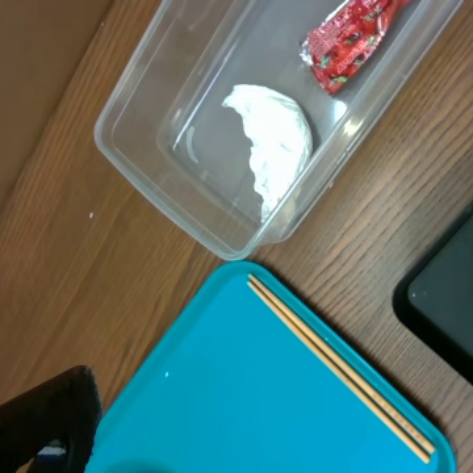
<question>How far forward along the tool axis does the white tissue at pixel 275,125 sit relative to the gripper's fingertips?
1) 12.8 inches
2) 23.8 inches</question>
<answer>1</answer>
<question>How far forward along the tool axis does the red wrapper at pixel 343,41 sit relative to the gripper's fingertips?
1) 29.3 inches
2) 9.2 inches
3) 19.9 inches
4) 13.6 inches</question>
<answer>4</answer>
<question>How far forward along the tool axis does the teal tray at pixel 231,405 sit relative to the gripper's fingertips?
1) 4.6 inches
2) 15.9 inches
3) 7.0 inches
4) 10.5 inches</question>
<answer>4</answer>
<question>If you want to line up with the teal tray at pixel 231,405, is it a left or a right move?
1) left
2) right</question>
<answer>1</answer>
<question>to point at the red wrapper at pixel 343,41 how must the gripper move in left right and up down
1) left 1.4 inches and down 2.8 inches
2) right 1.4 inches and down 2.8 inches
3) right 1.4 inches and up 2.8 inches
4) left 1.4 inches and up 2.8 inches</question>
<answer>3</answer>
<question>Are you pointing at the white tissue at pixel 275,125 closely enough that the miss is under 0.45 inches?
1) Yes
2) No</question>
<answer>2</answer>
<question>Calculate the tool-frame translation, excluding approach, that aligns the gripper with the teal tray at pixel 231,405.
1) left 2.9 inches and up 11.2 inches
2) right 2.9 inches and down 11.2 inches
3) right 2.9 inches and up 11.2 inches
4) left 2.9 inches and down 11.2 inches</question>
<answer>4</answer>
